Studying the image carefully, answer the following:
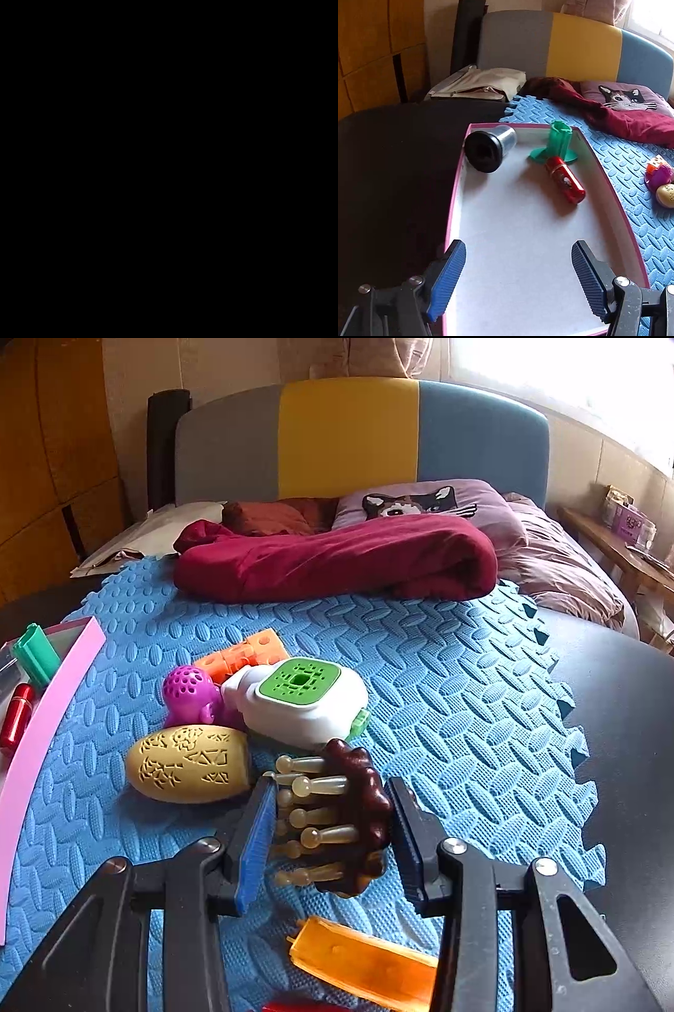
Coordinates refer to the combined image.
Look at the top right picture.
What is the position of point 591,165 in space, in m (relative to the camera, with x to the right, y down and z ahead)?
(0.127, -0.006, 0.261)

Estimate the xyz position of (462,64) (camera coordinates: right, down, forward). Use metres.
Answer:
(-0.268, -0.630, 1.001)

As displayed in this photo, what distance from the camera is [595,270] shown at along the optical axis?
7.1cm

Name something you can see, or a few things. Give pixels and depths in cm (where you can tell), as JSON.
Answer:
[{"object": "black-and-clear cup", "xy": [488, 149]}, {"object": "green stand", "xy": [558, 145], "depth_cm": 25.9}, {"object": "pink-rimmed white tray", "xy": [454, 199], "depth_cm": 19.4}, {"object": "red tube", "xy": [564, 180], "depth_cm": 23.0}, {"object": "blue foam mat", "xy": [658, 232], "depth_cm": 19.3}]

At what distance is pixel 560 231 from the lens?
0.196 meters

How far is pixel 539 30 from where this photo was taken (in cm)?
78.3

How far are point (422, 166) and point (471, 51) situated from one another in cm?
94.7

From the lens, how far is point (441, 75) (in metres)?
1.277

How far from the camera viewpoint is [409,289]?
60mm

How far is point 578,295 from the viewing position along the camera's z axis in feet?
0.466

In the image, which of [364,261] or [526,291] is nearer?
[526,291]

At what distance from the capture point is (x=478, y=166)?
25.9 cm

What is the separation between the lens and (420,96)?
120.9 cm

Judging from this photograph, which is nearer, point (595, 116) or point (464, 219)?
point (464, 219)

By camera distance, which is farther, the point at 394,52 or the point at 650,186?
the point at 394,52

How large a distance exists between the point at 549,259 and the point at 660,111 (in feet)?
2.463

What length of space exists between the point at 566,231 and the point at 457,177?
5.51 inches

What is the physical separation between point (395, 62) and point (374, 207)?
1.060 m
